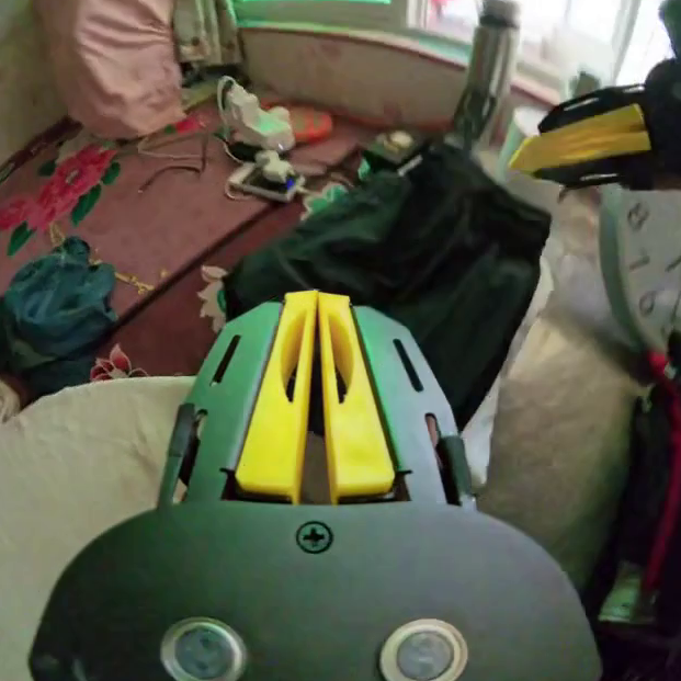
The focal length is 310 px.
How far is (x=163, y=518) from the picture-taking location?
4.9cm

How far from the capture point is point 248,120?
74.7 cm

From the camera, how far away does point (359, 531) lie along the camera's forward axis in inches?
2.05

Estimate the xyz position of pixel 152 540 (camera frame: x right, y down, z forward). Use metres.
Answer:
(-0.034, 0.039, 0.046)

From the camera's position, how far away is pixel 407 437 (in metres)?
0.075

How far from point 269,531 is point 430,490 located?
36 mm

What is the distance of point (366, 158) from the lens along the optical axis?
0.765 metres

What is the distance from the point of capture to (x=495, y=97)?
0.509m

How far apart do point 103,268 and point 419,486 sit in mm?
813

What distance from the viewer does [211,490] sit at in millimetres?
61

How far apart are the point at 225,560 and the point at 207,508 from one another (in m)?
0.011

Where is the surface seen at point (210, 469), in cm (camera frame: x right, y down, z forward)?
(-2.9, 3.0, 6.4)

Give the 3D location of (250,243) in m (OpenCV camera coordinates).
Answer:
(-0.217, -0.230, 0.698)

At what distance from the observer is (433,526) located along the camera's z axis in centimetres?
5.3

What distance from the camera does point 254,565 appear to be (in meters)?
0.046
